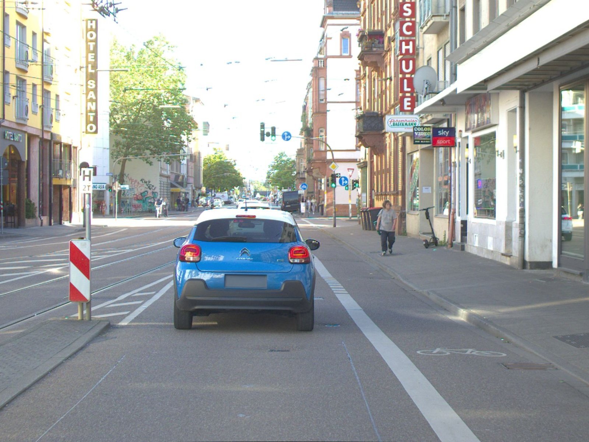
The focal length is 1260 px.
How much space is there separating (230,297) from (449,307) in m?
6.34

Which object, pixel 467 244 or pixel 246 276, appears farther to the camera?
pixel 467 244

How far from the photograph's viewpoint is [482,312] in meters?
17.7

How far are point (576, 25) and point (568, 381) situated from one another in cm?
688

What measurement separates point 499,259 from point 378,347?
15.7 m

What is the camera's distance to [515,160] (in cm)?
2833

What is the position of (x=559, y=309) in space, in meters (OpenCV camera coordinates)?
(3.57, 1.19, 17.05)

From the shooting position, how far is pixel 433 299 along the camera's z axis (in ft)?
70.6

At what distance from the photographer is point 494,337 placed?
49.5 ft

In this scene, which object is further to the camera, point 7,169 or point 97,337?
point 7,169

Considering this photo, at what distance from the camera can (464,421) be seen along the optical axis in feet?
29.2

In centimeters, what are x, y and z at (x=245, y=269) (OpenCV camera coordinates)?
(-56, 55, 1434)

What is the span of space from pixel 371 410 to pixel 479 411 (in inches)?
31.2

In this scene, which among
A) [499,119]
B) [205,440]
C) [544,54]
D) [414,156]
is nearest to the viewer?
[205,440]

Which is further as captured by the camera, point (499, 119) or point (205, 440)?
point (499, 119)

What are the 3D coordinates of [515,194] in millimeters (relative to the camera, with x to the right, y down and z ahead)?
(4973, -599, 28399)

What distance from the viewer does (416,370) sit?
11.5 metres

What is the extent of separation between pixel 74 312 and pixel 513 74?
9429 mm

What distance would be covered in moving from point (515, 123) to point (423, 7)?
16.5m

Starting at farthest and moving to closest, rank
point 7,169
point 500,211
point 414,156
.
1. point 7,169
2. point 414,156
3. point 500,211

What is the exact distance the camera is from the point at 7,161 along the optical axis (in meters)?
58.2

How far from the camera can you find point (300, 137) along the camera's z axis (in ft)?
242

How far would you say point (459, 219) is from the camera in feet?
124
